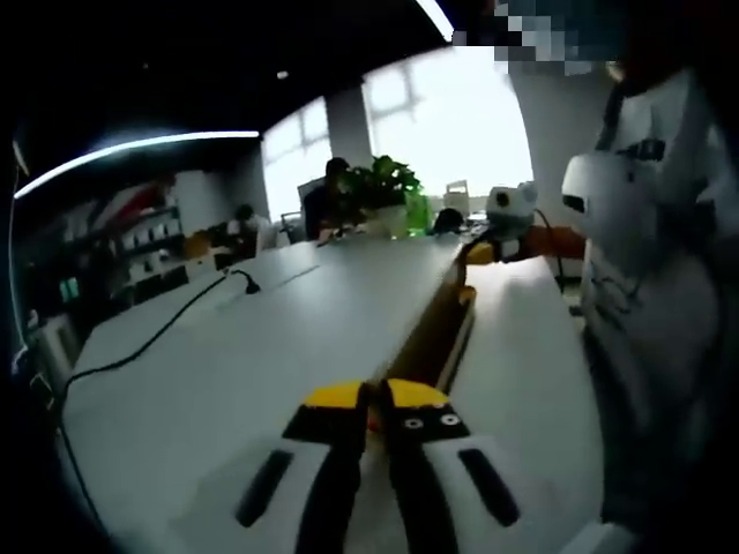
> Of the plant at column 377, row 180 and the white table at column 232, row 368, which lies nearer to the camera?
The white table is closest.
> The plant at column 377, row 180 to the white table at column 232, row 368, how far? Report lengths in m.
approx 0.93 meters
> Between pixel column 538, row 113 and pixel column 326, row 96, how far is it? Report lengths in m.
Roughly 2.79 meters.
